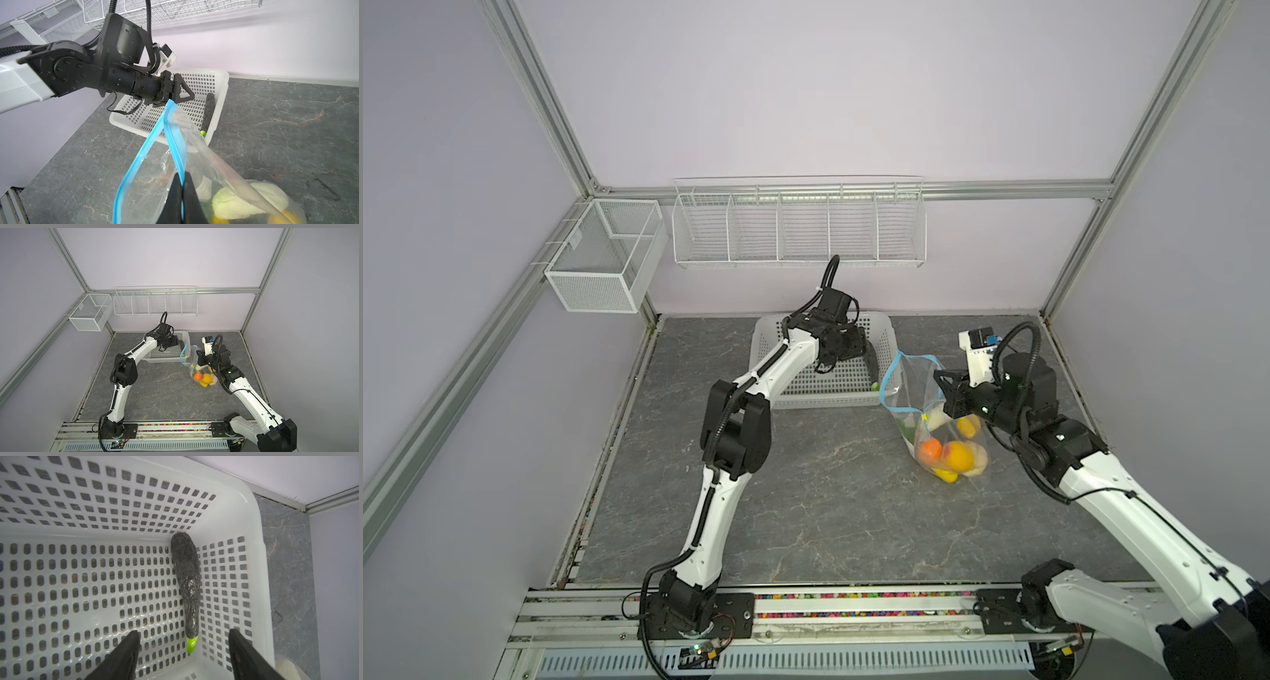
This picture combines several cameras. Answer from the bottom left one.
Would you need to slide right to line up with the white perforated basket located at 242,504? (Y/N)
Y.
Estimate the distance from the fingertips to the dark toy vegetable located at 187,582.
8.8 cm.
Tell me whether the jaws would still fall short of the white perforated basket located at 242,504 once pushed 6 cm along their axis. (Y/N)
Y.
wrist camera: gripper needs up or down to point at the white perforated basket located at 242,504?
Up.
